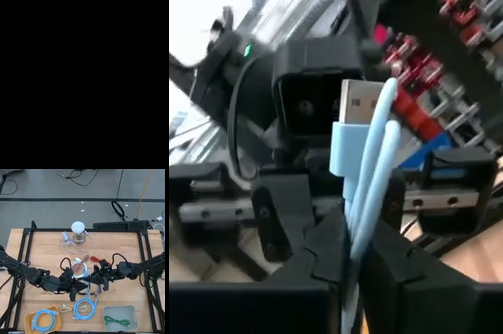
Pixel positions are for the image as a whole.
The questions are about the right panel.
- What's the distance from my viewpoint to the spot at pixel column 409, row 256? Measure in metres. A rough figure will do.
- Roughly 0.07 metres
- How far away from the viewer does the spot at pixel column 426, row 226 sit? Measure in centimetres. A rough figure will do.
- Roughly 19 centimetres
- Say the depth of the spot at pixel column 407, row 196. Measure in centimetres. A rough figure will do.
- Roughly 17 centimetres
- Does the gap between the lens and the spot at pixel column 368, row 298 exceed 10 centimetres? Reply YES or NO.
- NO
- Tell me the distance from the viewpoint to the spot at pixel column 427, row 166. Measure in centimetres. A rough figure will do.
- Roughly 17 centimetres
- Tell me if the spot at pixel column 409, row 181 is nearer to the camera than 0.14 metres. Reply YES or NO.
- NO
